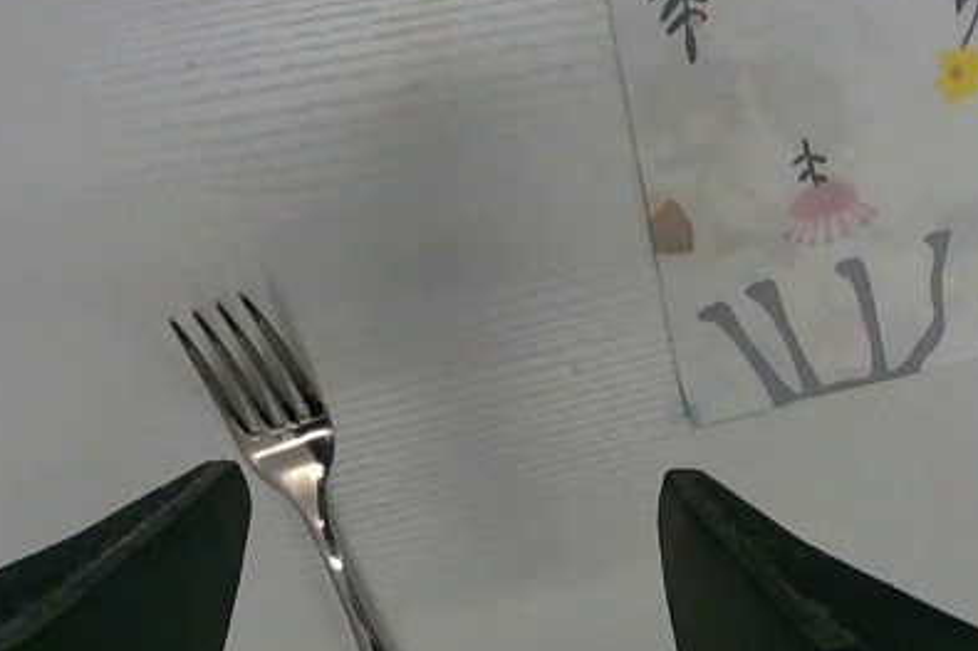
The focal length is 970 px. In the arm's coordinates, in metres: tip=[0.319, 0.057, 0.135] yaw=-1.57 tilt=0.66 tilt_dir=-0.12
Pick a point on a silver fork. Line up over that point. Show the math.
Silver fork: at (276, 412)
Where the gripper would land: (429, 341)
Gap right in the image: about -0.042 m
Gap up in the image: about -0.020 m
Image right, in the arm's axes = (cos(yaw), sin(yaw)) = (cos(-1.57), sin(-1.57)) = (0.001, -1.000)
Image up, in the arm's axes = (-sin(yaw), cos(yaw)) = (1.000, 0.001)
Move = gap right * image right + gap up * image up = -0.042 * (0.001, -1.000) + (-0.020) * (1.000, 0.001) = (-0.020, 0.042) m
Goal = tip + move = (0.319, 0.057) + (-0.020, 0.042) = (0.299, 0.099) m
Length of the move = sqrt((-0.020)^2 + 0.042^2) = 0.047 m
Already lined up (within 0.02 m)? 0.047 >= 0.02, so no
